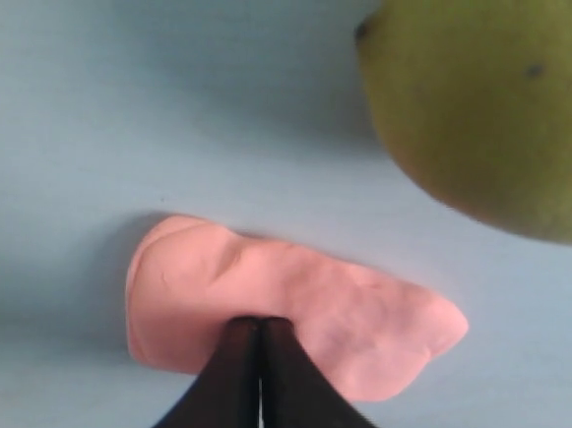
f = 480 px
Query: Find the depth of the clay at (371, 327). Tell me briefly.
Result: 12cm from the camera.
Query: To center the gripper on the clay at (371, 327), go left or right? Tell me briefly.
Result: My answer: right.
